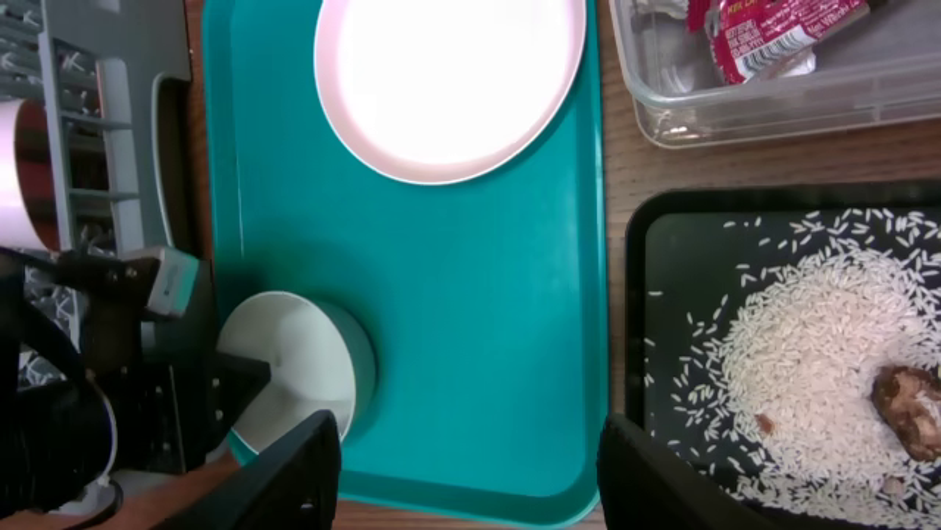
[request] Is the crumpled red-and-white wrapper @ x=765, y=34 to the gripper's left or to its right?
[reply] right
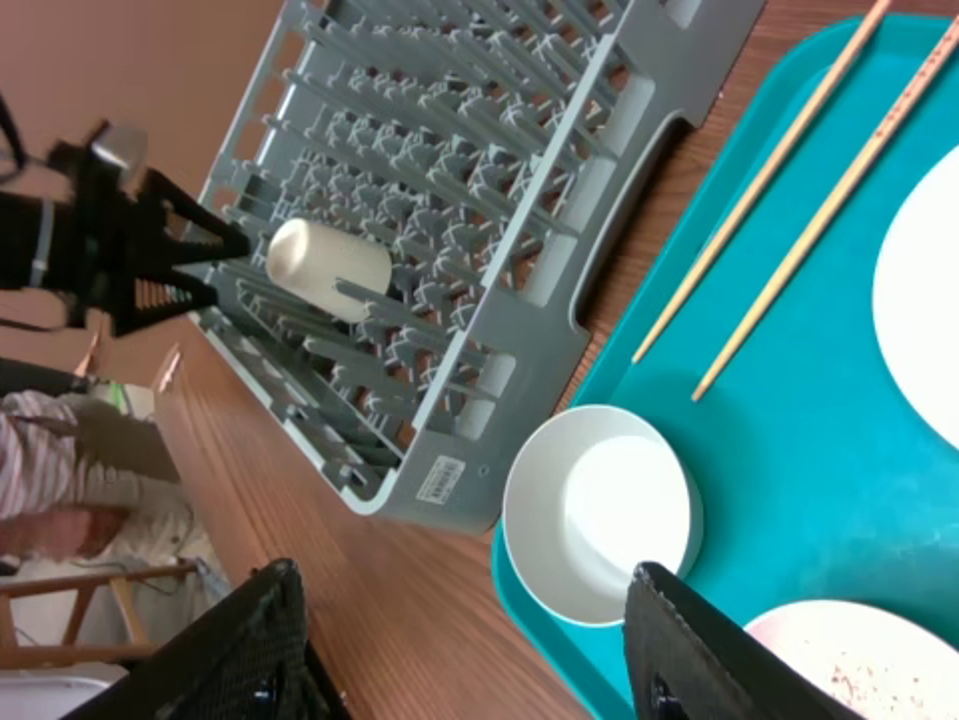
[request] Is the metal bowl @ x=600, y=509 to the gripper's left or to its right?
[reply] right
